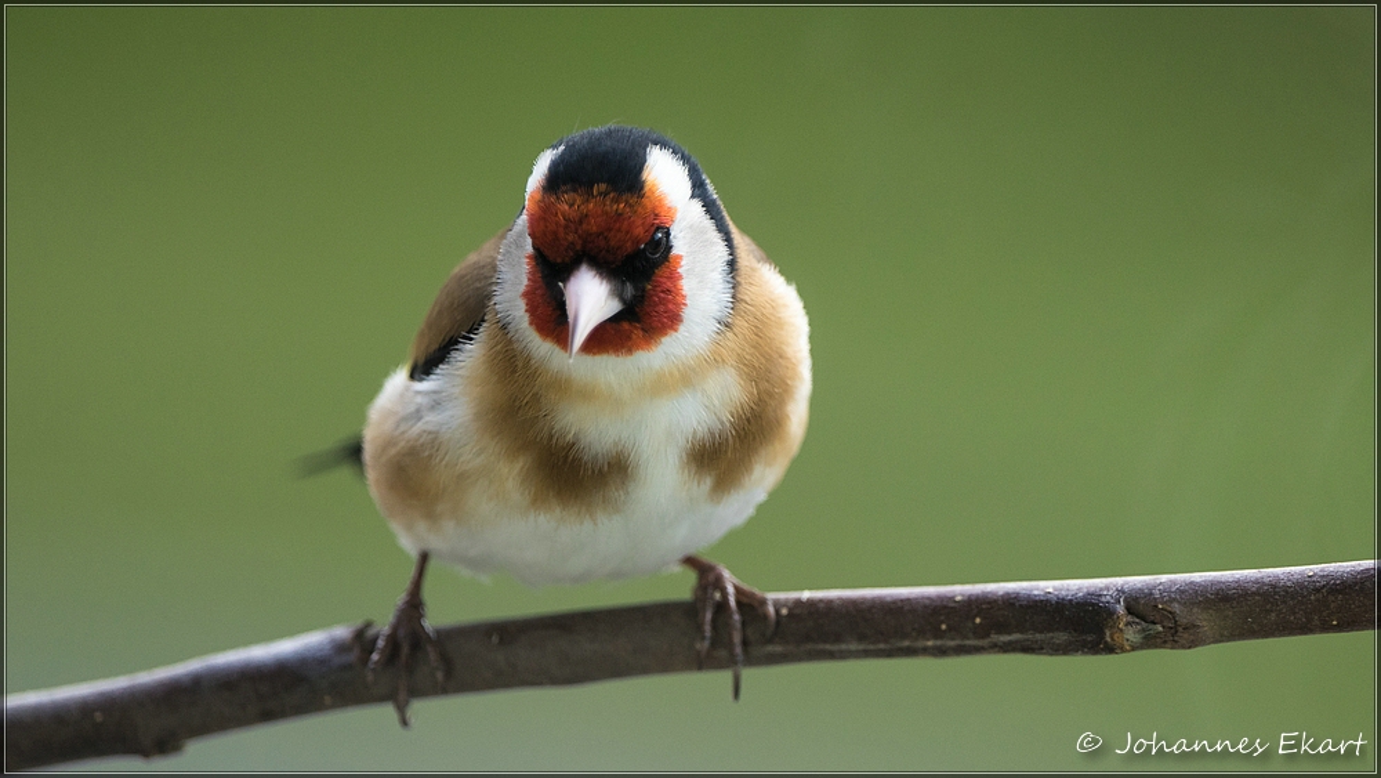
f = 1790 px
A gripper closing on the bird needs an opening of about 48 millimetres.
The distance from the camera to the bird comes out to 218 millimetres.
